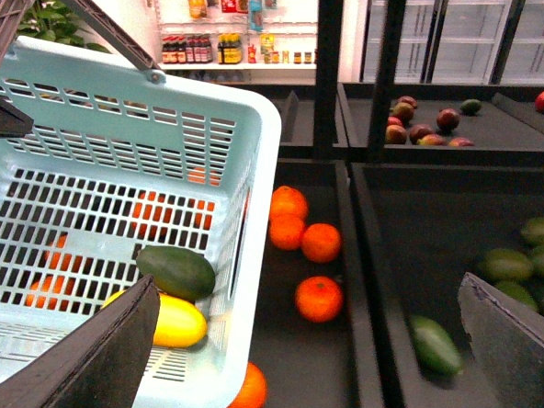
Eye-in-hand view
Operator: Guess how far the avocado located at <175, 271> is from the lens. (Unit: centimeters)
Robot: approx. 41.7 cm
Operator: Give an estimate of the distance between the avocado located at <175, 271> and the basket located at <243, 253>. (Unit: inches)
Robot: approx. 5.4 in
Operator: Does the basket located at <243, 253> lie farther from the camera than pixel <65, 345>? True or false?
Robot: true
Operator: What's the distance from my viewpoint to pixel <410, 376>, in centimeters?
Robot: approx. 48.3 cm
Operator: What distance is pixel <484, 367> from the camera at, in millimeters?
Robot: approx. 90 mm
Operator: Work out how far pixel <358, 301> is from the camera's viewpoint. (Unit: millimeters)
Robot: approx. 591 mm
